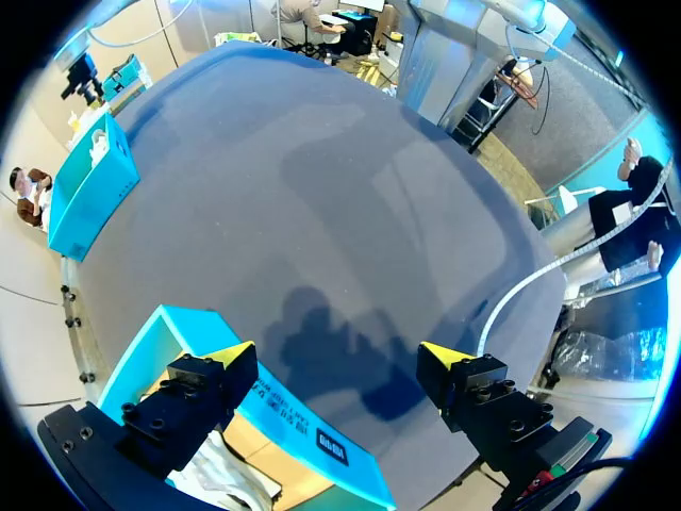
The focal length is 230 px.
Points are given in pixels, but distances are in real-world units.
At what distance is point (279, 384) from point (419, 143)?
55.0cm

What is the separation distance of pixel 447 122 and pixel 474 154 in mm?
1029

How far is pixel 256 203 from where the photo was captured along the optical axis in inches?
14.57

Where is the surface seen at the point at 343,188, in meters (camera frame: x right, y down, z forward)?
(0.008, -0.129, 0.391)

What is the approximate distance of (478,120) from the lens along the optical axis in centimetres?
142.5

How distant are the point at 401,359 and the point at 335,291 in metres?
0.153

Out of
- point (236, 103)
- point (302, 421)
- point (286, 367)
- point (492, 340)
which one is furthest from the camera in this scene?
point (236, 103)

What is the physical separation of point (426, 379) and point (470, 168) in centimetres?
52.0

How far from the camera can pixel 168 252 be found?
333 mm

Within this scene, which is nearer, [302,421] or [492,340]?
[302,421]

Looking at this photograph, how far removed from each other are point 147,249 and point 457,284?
0.600 meters

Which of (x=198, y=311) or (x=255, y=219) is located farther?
(x=255, y=219)

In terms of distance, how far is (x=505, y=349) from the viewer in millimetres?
340

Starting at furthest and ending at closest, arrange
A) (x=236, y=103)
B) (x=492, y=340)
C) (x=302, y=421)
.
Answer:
(x=236, y=103) > (x=492, y=340) > (x=302, y=421)

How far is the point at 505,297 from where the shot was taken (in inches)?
14.40

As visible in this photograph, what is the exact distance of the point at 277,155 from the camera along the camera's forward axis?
0.400 meters

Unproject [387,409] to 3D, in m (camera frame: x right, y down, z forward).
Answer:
(0.080, 0.240, 0.301)

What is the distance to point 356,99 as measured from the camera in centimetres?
46.6

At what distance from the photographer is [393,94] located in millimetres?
1032

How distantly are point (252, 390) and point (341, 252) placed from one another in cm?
24.0

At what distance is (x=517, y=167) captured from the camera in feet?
5.039

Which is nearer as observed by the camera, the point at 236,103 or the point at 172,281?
the point at 172,281

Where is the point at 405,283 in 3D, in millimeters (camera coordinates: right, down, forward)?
(110, 38, 357)
